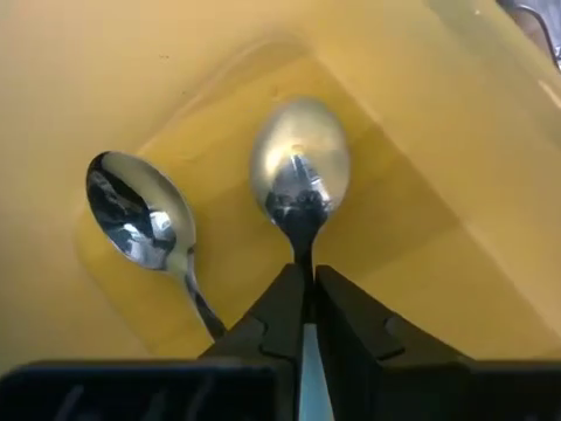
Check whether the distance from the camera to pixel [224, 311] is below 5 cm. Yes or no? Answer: no
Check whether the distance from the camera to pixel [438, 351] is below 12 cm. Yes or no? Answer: yes
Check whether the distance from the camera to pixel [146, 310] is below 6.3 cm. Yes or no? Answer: no
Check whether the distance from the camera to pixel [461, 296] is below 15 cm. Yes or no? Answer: yes
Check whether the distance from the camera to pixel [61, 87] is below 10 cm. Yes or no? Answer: no
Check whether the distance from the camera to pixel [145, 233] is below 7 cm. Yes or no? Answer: no
